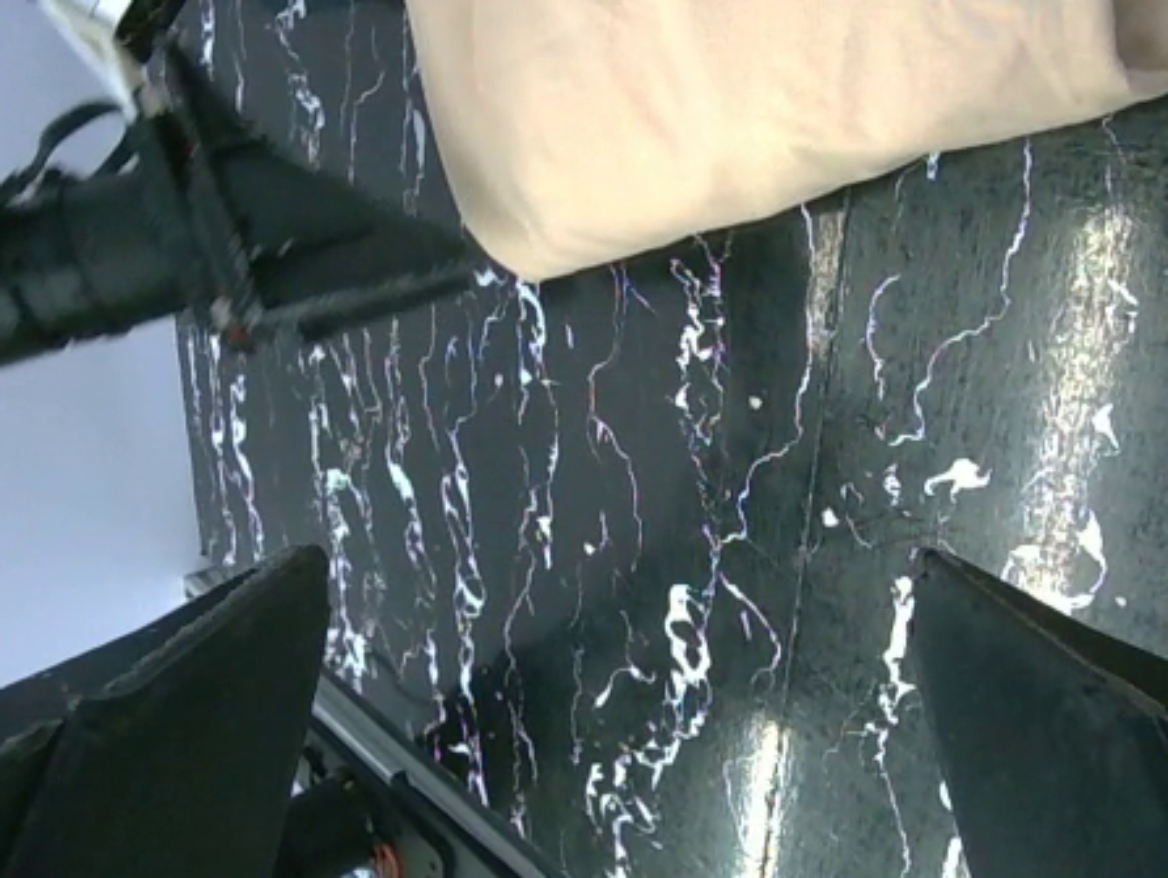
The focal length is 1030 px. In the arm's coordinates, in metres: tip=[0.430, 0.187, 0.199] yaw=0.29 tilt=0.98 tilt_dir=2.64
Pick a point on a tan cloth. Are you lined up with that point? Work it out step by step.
Tan cloth: pixel (697, 14)
Spot straight below the gripper: (1126, 392)
Error right in the image ≈ -0.112 m
Error up in the image ≈ 0.103 m
Image right, in the arm's axes = (cos(yaw), sin(yaw)) = (cos(0.29), sin(0.29)) = (0.958, 0.286)
Image up, in the arm's axes = (-sin(yaw), cos(yaw)) = (-0.286, 0.958)
Move = error right * image right + error up * image up = -0.112 * (0.958, 0.286) + 0.103 * (-0.286, 0.958) = (-0.137, 0.067) m
Target = tip + move = (0.430, 0.187) + (-0.137, 0.067) = (0.293, 0.254) m
Distance to move = sqrt((-0.137)^2 + 0.067^2) = 0.153 m
Lined up (within 0.02 m)? 0.153 >= 0.02, so no
